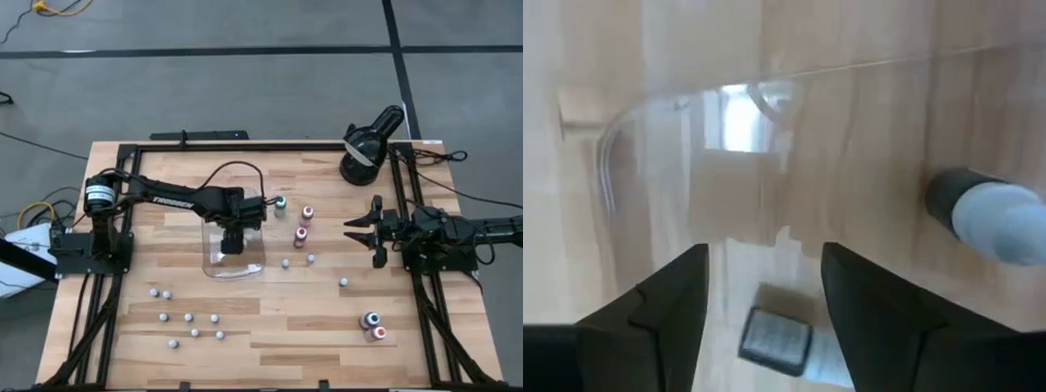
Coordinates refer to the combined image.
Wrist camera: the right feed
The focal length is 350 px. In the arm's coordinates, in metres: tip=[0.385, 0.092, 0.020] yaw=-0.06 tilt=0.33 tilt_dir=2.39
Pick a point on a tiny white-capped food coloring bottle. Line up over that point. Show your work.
Tiny white-capped food coloring bottle: pixel (776, 340)
Going straight down, the gripper lands at: (780, 241)
Offset right in the picture ≈ 0.000 m
Offset up in the picture ≈ -0.037 m
Picture right, in the arm's axes = (cos(yaw), sin(yaw)) = (cos(-0.06), sin(-0.06)) = (0.998, -0.060)
Picture up, in the arm's axes = (-sin(yaw), cos(yaw)) = (0.060, 0.998)
Move = offset right × picture right + offset up × picture up = 0.000 × (0.998, -0.060) + (-0.037) × (0.060, 0.998) = (-0.002, -0.037) m
New position = tip + move = (0.385, 0.092) + (-0.002, -0.037) = (0.383, 0.055) m
Distance to move = √((-0.002)² + (-0.037)²) = 0.037 m
Lined up already (within 0.02 m)? 0.037 ≥ 0.02, so no
